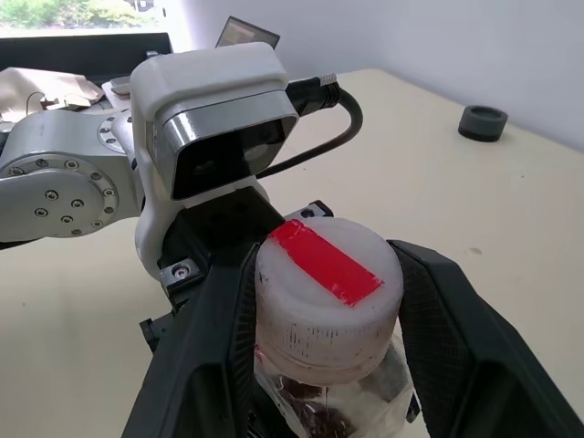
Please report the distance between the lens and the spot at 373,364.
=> About 9.1 cm from the camera.
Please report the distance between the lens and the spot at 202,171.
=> About 12.6 cm from the camera.
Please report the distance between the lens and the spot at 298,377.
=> About 9.1 cm from the camera.
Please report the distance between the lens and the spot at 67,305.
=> About 28.8 cm from the camera.
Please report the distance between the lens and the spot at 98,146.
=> About 19.0 cm from the camera.
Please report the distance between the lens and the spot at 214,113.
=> About 10.7 cm from the camera.
